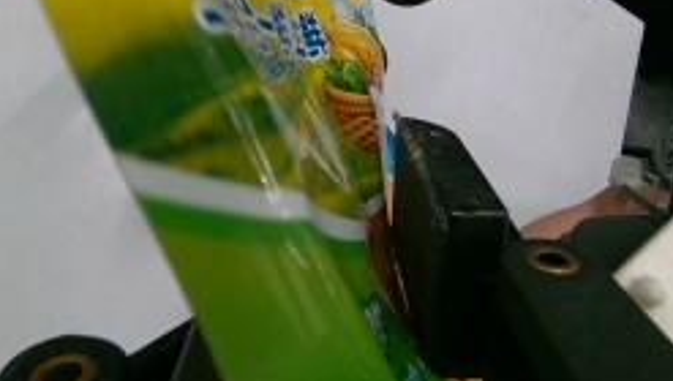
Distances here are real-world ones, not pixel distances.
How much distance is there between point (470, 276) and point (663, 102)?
5.284 feet

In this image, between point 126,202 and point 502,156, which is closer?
point 126,202

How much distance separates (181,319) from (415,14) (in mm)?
246

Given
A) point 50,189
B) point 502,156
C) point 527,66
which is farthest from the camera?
point 527,66

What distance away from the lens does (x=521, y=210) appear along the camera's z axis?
342mm

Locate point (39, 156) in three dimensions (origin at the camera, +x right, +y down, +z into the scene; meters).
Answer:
(-0.130, -0.015, 0.252)

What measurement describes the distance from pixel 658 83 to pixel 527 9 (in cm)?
117.4

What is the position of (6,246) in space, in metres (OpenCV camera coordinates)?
(-0.132, 0.022, 0.231)

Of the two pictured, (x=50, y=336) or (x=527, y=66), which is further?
(x=527, y=66)

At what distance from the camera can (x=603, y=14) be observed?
0.46 meters

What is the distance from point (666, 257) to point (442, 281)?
5.7cm

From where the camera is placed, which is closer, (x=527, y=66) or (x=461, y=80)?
(x=461, y=80)

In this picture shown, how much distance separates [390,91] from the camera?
1.132ft

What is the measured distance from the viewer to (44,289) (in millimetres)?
230

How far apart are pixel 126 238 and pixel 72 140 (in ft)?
0.17

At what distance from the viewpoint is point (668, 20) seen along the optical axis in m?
1.24

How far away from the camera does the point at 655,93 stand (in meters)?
1.47

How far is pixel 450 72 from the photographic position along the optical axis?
37.0cm

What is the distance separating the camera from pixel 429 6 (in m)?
0.39

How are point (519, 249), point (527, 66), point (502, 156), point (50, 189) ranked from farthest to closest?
point (527, 66) > point (502, 156) > point (50, 189) > point (519, 249)

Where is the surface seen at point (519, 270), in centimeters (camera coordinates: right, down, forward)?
(2.2, 1.0, 7.3)

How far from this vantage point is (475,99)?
1.207ft
